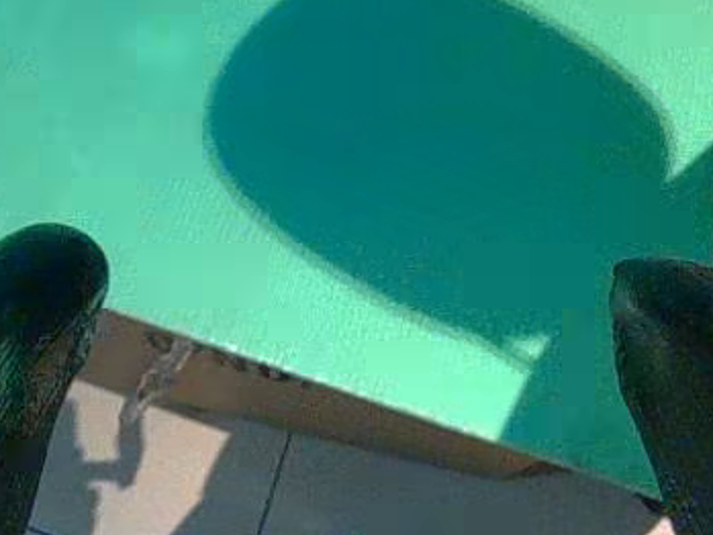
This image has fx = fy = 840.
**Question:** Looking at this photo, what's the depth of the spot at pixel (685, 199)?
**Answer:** The spot at pixel (685, 199) is at a depth of 33.2 centimeters.

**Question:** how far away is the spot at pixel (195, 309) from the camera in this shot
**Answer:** Looking through the camera, the spot at pixel (195, 309) is about 29.1 centimeters away.

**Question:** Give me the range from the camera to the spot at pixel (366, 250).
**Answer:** The spot at pixel (366, 250) appears at a camera distance of 30.7 centimeters.

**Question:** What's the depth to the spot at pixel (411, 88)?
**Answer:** The z-distance from the camera to the spot at pixel (411, 88) is 33.2 centimeters.

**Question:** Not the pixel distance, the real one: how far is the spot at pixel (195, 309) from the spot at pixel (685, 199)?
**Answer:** Between the spot at pixel (195, 309) and the spot at pixel (685, 199), the distance is 19.0 centimeters.

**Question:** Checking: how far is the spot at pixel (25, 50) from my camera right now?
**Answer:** The picture puts the spot at pixel (25, 50) at a depth of 31.4 centimeters.

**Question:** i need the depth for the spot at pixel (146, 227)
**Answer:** The distance from the camera to the spot at pixel (146, 227) is 29.8 centimeters.

